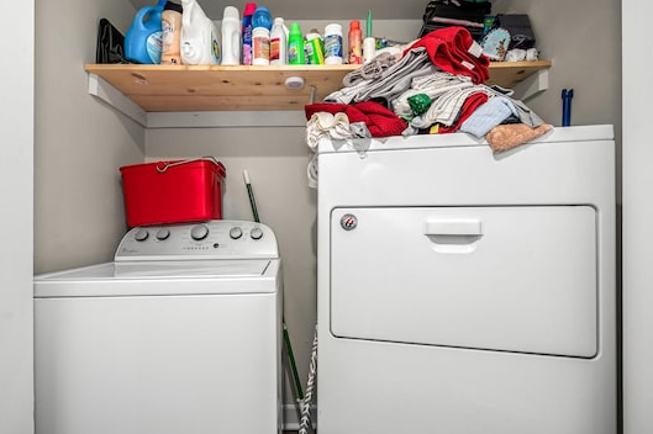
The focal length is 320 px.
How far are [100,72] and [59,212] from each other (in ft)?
2.14

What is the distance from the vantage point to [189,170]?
149 centimetres

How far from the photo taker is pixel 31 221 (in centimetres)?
75

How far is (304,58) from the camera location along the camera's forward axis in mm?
1459

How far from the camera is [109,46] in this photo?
1361mm

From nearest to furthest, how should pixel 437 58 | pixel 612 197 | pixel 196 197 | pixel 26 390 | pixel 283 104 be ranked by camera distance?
1. pixel 26 390
2. pixel 612 197
3. pixel 437 58
4. pixel 196 197
5. pixel 283 104

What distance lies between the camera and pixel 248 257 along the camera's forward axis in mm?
1535

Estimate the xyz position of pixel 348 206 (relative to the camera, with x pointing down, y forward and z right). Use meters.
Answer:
(-0.03, 1.01, 0.06)

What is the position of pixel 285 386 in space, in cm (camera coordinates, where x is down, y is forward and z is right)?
(102, 188, -26)

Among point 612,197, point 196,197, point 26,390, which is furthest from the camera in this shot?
point 196,197

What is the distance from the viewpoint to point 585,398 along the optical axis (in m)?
0.93

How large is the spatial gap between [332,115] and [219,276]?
0.67 m

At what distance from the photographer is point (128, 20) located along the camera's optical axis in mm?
1655

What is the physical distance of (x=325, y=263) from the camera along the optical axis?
1019mm

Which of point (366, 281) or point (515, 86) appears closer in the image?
point (366, 281)

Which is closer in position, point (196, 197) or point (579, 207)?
point (579, 207)

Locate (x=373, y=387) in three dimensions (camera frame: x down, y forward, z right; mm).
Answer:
(532, 993, 139)

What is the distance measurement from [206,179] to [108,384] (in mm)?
937

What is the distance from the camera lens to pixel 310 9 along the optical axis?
1784 millimetres

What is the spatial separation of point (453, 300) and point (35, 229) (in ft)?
4.57

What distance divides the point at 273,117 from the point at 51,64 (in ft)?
3.60

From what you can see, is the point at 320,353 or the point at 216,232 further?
the point at 216,232

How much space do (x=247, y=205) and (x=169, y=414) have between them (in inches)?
49.8
